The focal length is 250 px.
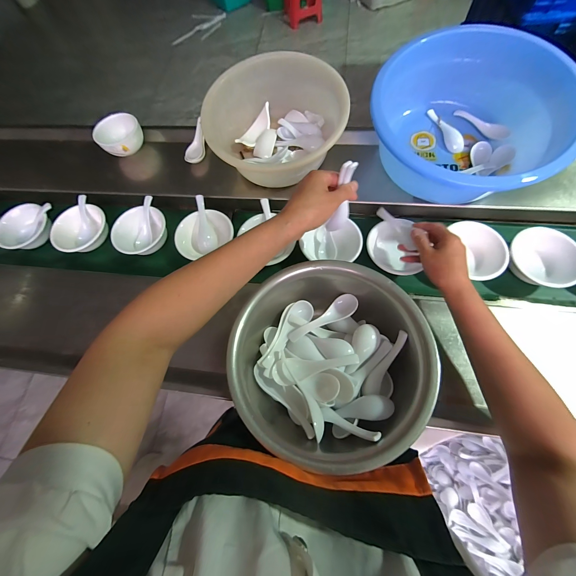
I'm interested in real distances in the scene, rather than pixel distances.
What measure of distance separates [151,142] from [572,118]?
0.824 metres

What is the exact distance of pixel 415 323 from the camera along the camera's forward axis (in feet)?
1.020

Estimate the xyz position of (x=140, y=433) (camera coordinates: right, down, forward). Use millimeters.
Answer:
(-127, 126, 212)

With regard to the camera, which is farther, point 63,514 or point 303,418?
point 303,418

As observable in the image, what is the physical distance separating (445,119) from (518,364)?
0.524m

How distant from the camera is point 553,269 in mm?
439

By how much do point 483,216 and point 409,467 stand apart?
0.500 m

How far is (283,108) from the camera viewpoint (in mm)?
543

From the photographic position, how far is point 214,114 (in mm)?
459

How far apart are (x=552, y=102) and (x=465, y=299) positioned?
0.392 meters

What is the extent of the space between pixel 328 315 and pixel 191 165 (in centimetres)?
47.5

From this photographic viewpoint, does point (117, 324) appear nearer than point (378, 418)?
Yes

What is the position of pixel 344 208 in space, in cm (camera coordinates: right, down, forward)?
(8.4, -11.8, 36.6)

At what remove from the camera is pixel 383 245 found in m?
0.480

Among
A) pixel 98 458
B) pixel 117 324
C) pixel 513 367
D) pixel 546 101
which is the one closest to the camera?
pixel 98 458

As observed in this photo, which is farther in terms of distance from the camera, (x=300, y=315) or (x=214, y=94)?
(x=214, y=94)

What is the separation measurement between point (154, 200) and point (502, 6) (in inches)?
67.65

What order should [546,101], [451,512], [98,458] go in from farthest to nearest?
[451,512] > [546,101] > [98,458]

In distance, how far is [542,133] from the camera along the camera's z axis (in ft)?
1.407

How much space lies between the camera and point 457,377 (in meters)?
0.383

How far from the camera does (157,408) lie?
4.040ft

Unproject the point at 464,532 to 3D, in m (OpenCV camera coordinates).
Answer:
(0.507, 0.702, 0.705)

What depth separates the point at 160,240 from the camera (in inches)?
20.57
